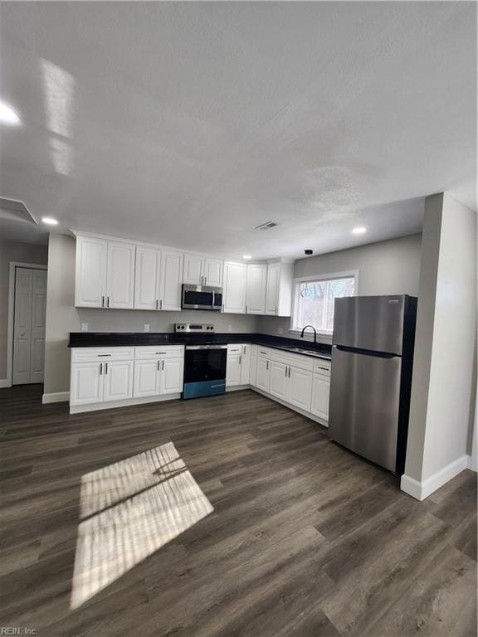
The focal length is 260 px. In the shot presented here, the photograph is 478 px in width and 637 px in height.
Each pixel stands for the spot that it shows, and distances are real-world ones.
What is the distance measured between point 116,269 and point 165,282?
76 centimetres

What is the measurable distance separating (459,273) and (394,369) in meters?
1.02

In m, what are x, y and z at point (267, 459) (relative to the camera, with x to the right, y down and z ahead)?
(0.30, 1.46, 2.75)

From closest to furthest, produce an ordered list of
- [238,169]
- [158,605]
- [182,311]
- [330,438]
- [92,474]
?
1. [158,605]
2. [238,169]
3. [92,474]
4. [330,438]
5. [182,311]

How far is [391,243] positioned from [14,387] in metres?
6.43

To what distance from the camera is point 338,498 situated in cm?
219

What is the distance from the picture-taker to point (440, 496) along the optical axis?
7.48ft

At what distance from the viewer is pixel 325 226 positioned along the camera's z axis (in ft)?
9.91

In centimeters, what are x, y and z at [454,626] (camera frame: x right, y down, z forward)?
(108, 155, 133)

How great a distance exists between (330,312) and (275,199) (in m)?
2.48

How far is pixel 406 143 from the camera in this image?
1520 millimetres

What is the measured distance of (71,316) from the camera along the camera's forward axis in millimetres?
4105

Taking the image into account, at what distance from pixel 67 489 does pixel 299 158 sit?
3060 mm

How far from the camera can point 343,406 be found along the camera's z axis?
304 cm

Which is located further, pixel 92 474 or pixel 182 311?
pixel 182 311

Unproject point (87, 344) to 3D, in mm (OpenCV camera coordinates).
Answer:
(-2161, 373, 3770)

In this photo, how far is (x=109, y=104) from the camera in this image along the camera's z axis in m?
1.34

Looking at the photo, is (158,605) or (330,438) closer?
(158,605)

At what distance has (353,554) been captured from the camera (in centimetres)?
169

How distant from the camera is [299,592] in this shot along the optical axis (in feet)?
4.72

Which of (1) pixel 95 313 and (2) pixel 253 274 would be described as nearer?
(1) pixel 95 313

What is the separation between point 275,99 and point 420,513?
2.97 meters

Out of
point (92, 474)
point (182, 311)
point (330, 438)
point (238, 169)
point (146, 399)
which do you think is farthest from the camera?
point (182, 311)
